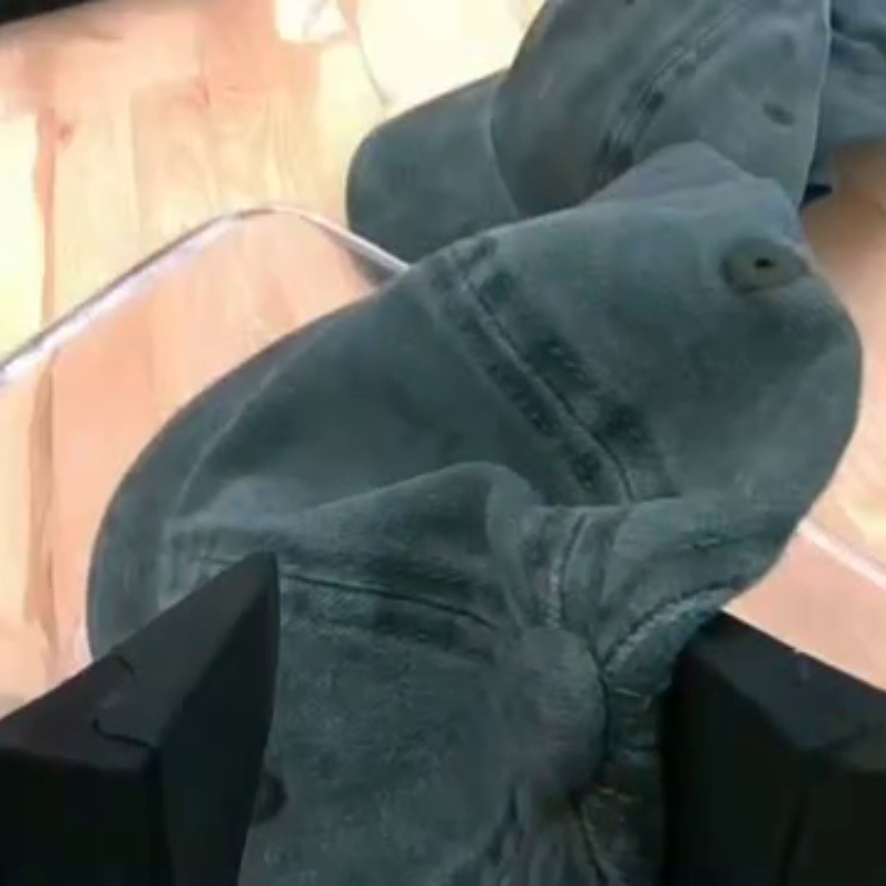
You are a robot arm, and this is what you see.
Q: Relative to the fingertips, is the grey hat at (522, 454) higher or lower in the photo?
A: In the photo, the grey hat at (522, 454) appears higher than the fingertips.
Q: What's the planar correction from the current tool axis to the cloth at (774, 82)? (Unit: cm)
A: You'd move 12.1 cm to the right and 7.6 cm up.
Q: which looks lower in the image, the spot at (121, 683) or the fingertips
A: In the image, the spot at (121, 683) appears lower than the fingertips.
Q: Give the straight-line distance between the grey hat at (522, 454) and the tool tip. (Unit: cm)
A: roughly 2.6 cm
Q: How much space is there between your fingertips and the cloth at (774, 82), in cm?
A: Estimated at 22.3 cm.
